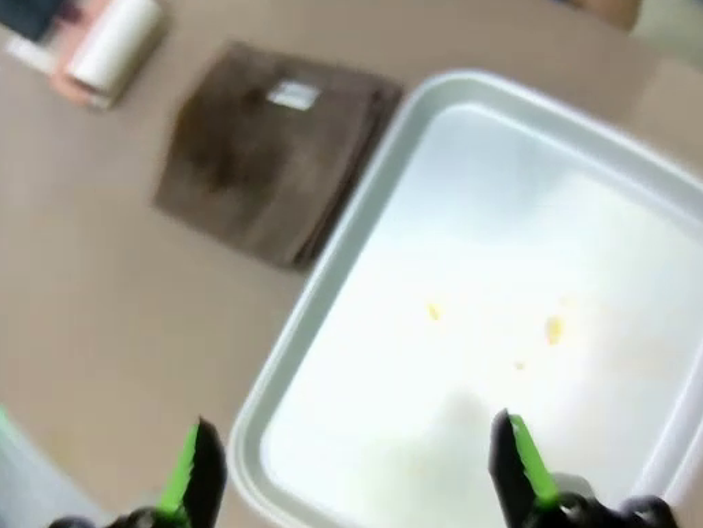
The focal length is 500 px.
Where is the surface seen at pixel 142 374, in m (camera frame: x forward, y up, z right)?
(0.385, -0.091, -0.173)

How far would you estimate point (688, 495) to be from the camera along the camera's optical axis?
0.280m

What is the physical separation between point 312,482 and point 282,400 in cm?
6.5

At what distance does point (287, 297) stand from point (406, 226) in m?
0.103

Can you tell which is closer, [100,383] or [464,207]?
[464,207]

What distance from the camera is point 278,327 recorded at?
369mm

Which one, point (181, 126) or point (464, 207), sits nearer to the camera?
point (464, 207)

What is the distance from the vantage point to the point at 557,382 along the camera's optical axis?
1.052ft

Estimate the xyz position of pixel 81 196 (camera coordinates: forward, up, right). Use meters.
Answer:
(0.428, 0.067, -0.258)

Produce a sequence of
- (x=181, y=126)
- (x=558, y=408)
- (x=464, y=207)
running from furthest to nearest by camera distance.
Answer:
1. (x=181, y=126)
2. (x=464, y=207)
3. (x=558, y=408)

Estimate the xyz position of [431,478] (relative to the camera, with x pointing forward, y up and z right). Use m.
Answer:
(0.325, -0.149, 0.057)

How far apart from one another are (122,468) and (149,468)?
0.099 ft

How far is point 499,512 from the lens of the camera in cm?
31.1

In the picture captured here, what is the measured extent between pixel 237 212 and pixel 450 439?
0.753 feet

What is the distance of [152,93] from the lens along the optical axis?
1.417 ft

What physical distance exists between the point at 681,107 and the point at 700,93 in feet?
0.098

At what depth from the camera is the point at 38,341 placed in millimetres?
413

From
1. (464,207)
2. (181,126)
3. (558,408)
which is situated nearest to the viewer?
(558,408)

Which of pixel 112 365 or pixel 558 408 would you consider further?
pixel 112 365

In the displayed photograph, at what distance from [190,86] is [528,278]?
33.3 centimetres

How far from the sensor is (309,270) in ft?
1.212

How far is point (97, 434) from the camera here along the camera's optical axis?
1.261ft

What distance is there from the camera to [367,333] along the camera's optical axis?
0.352 metres
